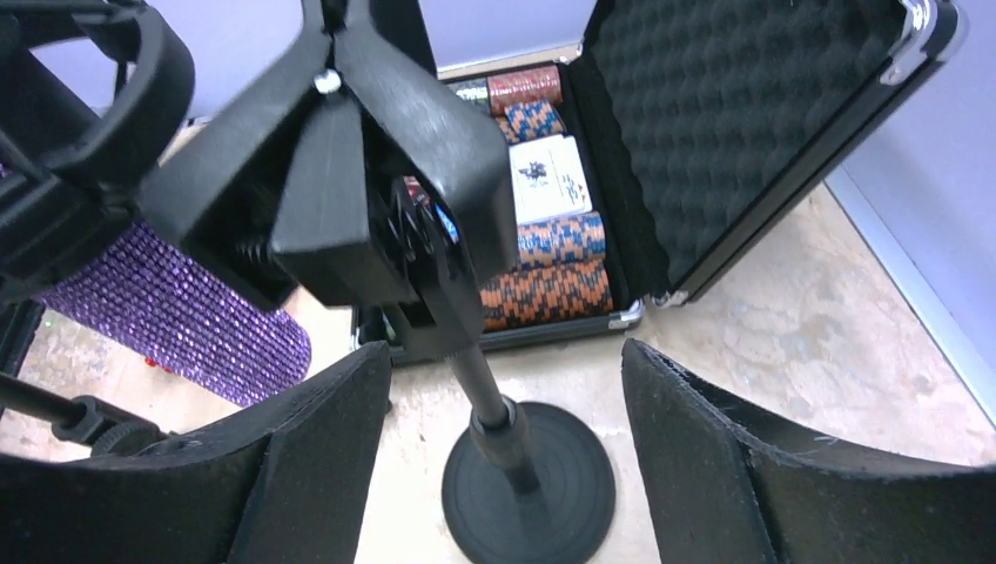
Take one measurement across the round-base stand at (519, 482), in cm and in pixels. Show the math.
Actual size ≈ 10.8 cm
Opposite edges: (443, 482), (614, 482)
Apparent size = 614 − 443 = 171 px
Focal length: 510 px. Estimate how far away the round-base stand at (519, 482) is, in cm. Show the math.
Depth = focal length × actual size ÷ apparent size = 510 × 10.8 ÷ 171 = 32.2 cm
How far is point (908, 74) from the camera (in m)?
0.20
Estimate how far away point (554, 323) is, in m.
0.36
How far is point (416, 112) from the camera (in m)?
0.07
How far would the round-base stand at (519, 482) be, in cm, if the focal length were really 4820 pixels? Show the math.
Depth = focal length × actual size ÷ apparent size = 4820 × 10.8 ÷ 171 = 304.4 cm
